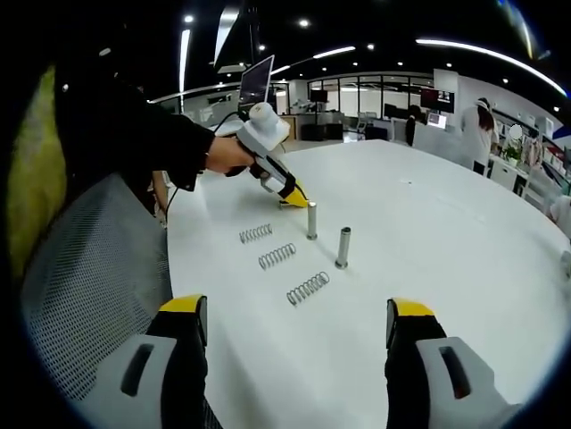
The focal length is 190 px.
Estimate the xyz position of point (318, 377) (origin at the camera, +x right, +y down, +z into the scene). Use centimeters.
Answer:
(2.3, 14.0, 12.2)

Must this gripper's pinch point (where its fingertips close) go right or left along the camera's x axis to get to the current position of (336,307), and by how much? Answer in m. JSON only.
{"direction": "right", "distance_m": 0.044}

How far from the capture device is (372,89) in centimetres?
463.9

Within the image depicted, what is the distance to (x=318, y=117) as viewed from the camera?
4694 millimetres

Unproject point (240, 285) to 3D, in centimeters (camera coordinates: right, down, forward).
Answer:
(-6.6, 8.4, 22.0)

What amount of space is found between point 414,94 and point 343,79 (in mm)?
2377

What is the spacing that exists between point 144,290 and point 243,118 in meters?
0.305

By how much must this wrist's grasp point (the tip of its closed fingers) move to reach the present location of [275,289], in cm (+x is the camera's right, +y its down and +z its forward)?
(-2.5, 2.2, 8.8)

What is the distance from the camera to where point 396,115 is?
4012 millimetres

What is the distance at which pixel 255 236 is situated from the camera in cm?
30.3

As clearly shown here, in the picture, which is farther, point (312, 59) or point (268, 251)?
point (312, 59)

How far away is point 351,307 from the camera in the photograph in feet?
0.606

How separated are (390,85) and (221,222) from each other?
6.704m

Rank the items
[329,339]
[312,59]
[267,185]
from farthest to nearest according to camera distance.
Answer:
[312,59] → [267,185] → [329,339]

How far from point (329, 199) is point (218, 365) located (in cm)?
35.3

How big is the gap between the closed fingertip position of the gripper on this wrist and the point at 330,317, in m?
0.075

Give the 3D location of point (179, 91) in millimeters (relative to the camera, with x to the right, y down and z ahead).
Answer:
(-3661, -4086, 4260)

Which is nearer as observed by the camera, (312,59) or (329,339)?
(329,339)

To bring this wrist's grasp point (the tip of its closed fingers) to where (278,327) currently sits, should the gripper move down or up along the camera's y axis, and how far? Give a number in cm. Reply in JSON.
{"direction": "down", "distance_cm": 5.0}

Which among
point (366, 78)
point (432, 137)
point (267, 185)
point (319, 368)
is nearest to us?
point (319, 368)

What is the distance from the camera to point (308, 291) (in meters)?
0.207

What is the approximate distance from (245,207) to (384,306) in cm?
31.4

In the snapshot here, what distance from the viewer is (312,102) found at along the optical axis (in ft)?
14.537

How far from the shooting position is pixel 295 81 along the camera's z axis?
5.116 metres

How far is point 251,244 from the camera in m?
0.286

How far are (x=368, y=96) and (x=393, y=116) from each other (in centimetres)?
138.7

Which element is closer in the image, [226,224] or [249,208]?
[226,224]
